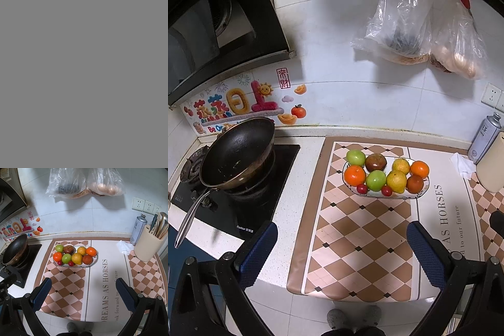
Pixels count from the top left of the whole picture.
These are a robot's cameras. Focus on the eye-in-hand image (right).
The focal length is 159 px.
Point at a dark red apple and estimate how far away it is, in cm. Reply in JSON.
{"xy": [375, 161], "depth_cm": 45.9}
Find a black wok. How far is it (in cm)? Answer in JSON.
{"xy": [237, 152], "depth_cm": 51.5}
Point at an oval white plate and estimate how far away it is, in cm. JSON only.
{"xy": [425, 190], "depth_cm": 42.9}
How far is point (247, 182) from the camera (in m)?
0.410
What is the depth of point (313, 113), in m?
0.568
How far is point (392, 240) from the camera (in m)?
0.376
